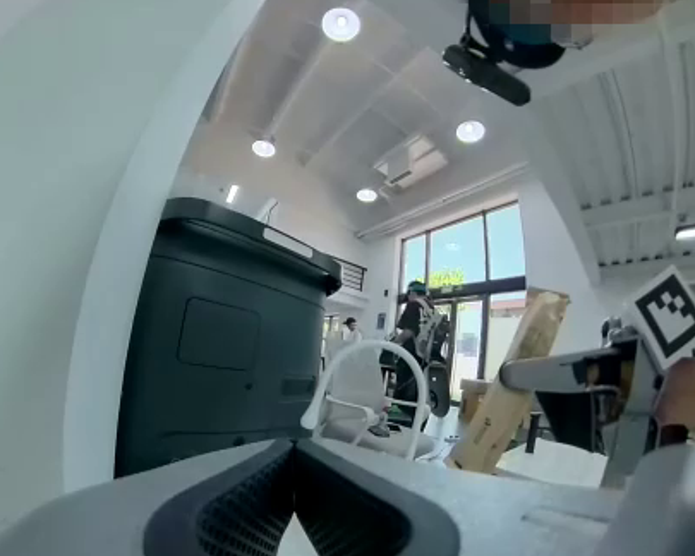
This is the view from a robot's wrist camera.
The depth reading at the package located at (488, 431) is 0.22 m.
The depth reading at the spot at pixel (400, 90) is 4.21 m.
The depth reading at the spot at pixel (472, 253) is 5.73 m.
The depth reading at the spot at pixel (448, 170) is 5.68 m.
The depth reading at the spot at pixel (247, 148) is 5.29 m.
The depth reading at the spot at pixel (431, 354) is 2.38 m.
